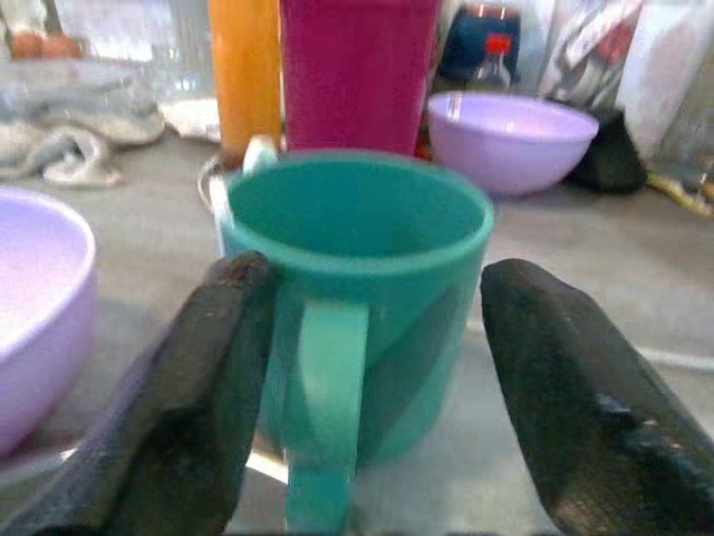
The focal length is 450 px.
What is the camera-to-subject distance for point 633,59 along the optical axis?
0.402 meters

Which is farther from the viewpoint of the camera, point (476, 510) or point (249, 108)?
point (249, 108)

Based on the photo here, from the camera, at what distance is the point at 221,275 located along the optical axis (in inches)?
3.48

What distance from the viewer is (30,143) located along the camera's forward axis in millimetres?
364

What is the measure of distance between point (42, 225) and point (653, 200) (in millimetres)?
444

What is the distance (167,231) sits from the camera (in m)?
0.299

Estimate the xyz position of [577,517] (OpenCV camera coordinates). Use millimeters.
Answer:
(31, 36, 64)

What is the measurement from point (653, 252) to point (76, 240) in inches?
13.47

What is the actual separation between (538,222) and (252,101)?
0.242 meters

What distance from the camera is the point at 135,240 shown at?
28.7 centimetres

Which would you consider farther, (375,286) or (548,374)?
(375,286)

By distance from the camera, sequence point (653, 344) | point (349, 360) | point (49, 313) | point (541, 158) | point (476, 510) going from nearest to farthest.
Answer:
point (349, 360) < point (49, 313) < point (476, 510) < point (653, 344) < point (541, 158)

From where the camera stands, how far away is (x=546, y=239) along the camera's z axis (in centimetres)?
32.1

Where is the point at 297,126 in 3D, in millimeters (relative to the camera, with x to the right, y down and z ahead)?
(-38, -87, 291)

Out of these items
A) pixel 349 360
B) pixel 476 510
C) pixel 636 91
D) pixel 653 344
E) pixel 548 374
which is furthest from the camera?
pixel 636 91

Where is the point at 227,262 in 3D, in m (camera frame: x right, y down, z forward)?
(-0.027, 0.000, 0.095)

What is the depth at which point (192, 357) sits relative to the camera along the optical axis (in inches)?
2.44

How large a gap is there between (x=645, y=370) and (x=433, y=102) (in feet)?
1.235

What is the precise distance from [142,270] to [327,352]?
20.0 cm

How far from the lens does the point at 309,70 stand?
10.48 inches

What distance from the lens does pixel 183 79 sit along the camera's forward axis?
617mm

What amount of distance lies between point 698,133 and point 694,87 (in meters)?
0.045

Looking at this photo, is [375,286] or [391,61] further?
[391,61]
